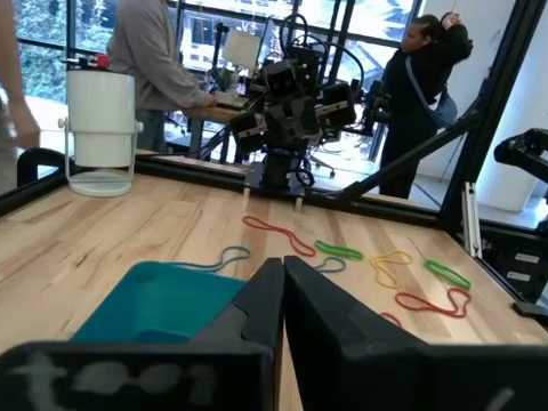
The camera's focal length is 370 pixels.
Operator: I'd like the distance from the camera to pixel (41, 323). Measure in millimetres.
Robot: around 315 millimetres
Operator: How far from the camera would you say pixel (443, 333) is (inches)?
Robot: around 16.9 inches
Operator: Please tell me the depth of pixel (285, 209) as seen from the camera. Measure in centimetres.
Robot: around 72.1 centimetres
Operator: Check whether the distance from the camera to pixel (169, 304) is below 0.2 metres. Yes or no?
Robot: no
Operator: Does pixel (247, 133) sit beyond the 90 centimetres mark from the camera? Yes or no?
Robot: no
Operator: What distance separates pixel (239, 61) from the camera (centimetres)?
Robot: around 290.5 centimetres
